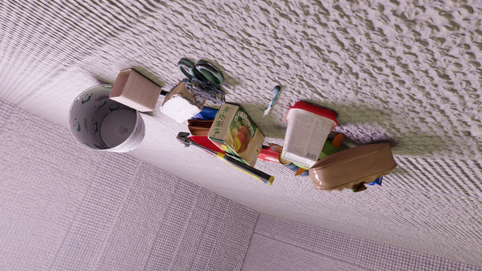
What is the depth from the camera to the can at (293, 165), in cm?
113.1
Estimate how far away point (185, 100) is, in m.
0.950
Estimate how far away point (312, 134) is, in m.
0.760
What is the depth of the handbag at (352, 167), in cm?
86.0
